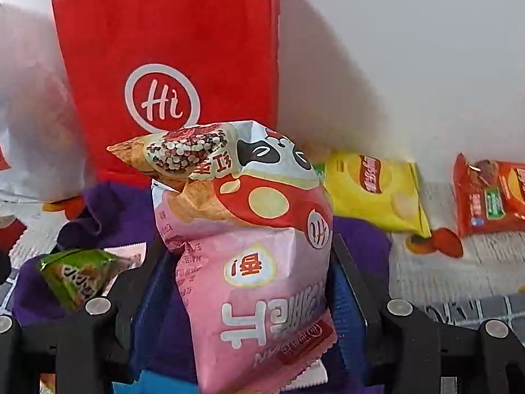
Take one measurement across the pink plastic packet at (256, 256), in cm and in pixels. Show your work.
Actual size ~ 4.9 cm
Endpoints: (178, 285), (331, 230)
Size in the image = sqrt((331 - 178)**2 + (285 - 230)**2) = 163 px
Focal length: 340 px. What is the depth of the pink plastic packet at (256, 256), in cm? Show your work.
Distance = focal length * actual size / size in the image = 340 * 4.9 / 163 = 10.2 cm
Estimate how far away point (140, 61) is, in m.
0.310
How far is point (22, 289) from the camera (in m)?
0.263
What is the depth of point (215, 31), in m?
0.278
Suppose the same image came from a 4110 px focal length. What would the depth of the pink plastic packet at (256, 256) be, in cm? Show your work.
Distance = focal length * actual size / size in the image = 4110 * 4.9 / 163 = 123.6 cm
